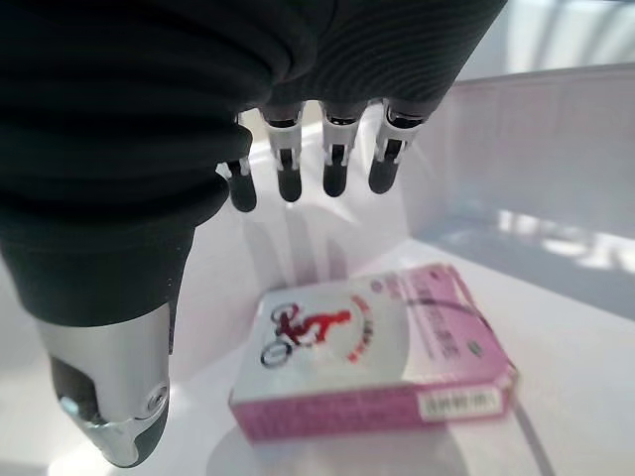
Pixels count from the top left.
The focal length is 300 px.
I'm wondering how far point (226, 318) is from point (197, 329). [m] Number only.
0.016

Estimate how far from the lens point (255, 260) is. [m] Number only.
0.177

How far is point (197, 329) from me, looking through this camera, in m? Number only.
0.168

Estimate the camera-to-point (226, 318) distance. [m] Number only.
0.175

